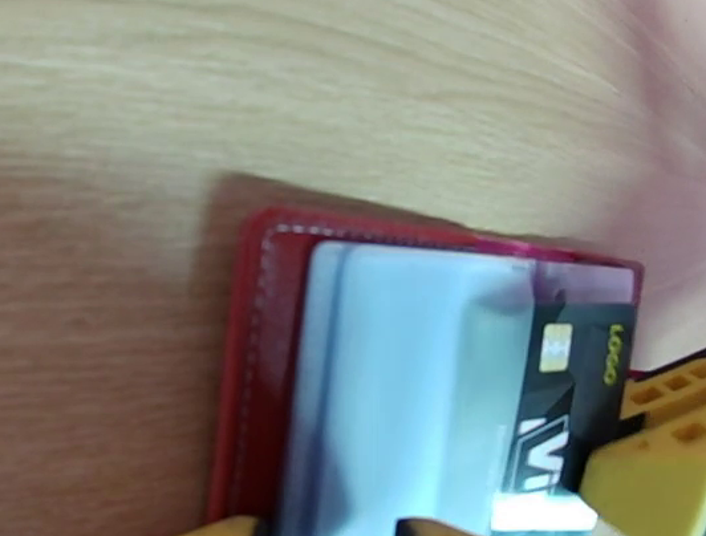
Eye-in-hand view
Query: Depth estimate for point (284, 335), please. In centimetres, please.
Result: 8.6 cm.
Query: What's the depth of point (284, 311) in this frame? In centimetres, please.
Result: 8.6 cm.
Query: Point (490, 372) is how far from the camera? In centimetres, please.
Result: 11.7 cm.
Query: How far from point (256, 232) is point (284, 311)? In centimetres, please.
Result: 1.3 cm.
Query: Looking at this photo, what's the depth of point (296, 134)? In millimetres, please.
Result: 91 mm.
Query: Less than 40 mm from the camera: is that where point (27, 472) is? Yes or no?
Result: No.
